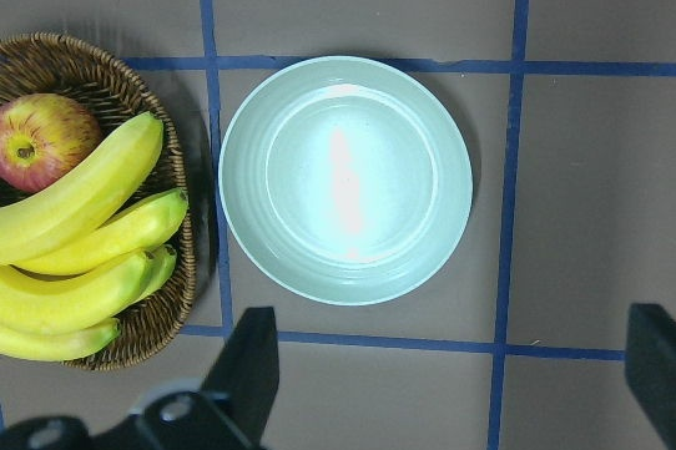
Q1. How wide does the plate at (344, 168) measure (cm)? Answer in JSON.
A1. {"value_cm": 19.5}

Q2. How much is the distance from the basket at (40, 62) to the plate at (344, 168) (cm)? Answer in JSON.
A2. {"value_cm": 24.9}

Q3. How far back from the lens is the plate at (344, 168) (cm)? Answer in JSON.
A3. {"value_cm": 46.4}

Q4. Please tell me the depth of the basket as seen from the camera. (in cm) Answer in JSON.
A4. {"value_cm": 45.0}

